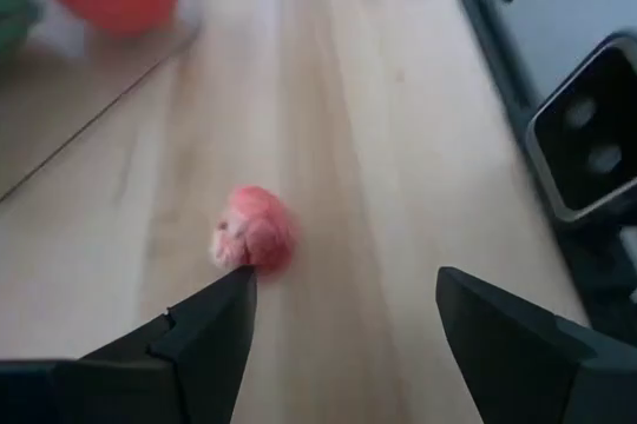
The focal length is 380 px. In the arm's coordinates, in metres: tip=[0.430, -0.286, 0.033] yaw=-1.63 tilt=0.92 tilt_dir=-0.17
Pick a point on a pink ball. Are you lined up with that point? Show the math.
Pink ball: pixel (256, 229)
Going straight down, the gripper lands at: (338, 299)
Gap right in the picture ≈ -0.028 m
Gap up in the picture ≈ 0.012 m
Picture right, in the arm's axes = (cos(yaw), sin(yaw)) = (cos(-1.63), sin(-1.63)) = (-0.059, -0.998)
Picture up, in the arm's axes = (-sin(yaw), cos(yaw)) = (0.998, -0.059)
Move = gap right × picture right + gap up × picture up = -0.028 × (-0.059, -0.998) + 0.012 × (0.998, -0.059) = (0.014, 0.027) m
Goal = tip + move = (0.430, -0.286) + (0.014, 0.027) = (0.444, -0.259) m
Length of the move = √(0.014² + 0.027²) = 0.030 m
Lined up (within 0.02 m)? 0.030 ≥ 0.02, so no
